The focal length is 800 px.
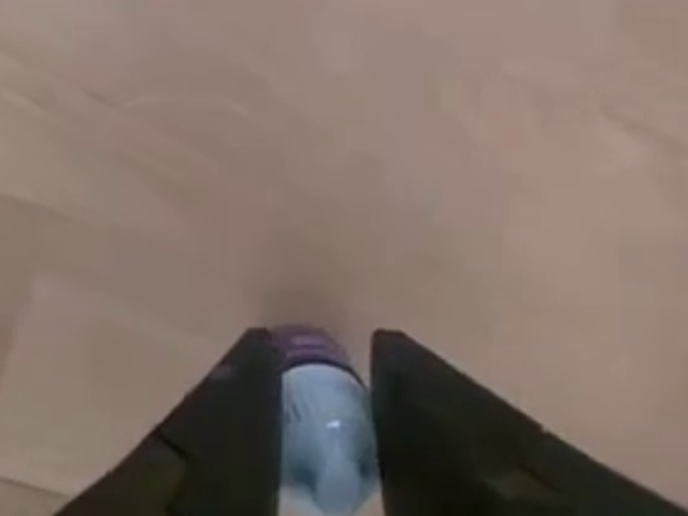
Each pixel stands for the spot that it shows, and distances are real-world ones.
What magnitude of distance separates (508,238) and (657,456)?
2.08 inches

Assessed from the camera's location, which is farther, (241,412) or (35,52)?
(35,52)

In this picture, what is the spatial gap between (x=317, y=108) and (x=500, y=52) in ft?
0.11

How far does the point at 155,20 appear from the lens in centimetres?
12.3

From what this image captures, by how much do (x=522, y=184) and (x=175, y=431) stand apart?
88mm

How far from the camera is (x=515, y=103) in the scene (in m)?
0.14

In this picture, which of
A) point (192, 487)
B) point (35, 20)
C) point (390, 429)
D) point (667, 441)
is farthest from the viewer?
point (667, 441)

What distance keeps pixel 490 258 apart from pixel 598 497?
82 mm

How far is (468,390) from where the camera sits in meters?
0.08

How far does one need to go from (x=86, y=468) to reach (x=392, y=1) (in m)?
0.10

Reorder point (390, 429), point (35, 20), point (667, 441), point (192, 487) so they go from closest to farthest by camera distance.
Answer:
point (192, 487) < point (390, 429) < point (35, 20) < point (667, 441)

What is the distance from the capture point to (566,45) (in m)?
0.14

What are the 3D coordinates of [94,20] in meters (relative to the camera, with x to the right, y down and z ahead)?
(-0.040, -0.038, 0.122)

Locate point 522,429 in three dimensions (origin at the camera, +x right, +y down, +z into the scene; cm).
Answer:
(1.6, 1.6, 7.5)

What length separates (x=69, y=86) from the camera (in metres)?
0.12

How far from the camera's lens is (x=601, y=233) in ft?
0.48

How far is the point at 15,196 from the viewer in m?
0.12

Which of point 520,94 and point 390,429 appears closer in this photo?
point 390,429

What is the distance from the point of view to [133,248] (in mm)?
129

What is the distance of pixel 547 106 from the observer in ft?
0.46

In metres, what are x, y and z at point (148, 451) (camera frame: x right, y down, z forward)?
(-0.017, 0.017, 0.068)

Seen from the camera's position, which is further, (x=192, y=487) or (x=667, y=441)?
(x=667, y=441)
